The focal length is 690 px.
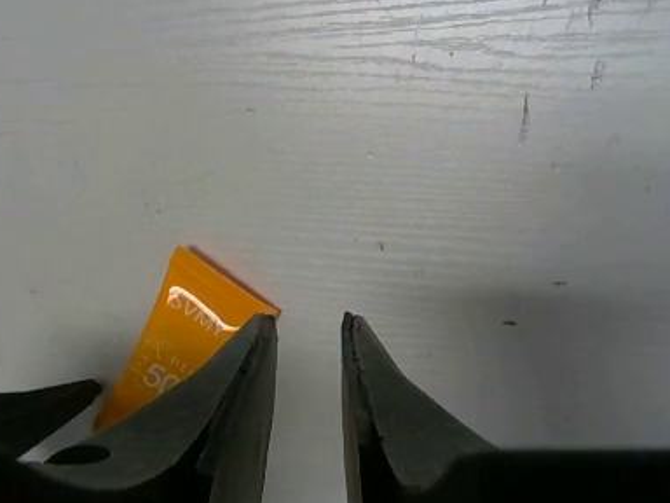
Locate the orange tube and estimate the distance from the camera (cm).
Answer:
(189, 323), 26.1 cm

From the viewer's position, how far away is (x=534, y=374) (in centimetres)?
23.6

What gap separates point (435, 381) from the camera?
9.78 inches

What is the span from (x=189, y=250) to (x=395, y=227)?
3.29 inches

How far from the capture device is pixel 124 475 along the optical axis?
66 millimetres

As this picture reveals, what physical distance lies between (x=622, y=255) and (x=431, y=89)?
3.23 inches

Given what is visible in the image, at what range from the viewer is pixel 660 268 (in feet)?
0.710

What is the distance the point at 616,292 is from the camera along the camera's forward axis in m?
0.222

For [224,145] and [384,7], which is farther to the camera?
[224,145]

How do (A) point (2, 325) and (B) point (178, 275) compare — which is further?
(A) point (2, 325)

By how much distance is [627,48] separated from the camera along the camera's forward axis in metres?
0.206

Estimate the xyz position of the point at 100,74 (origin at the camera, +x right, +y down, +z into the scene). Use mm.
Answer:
(-91, -69, 265)

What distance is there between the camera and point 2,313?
0.307 m

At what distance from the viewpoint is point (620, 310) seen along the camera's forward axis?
22.3 cm

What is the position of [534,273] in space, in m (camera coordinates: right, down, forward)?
(0.067, 0.007, 0.229)

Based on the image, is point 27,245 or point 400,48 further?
point 27,245

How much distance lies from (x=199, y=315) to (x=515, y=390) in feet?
0.391

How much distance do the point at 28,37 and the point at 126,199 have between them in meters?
0.076
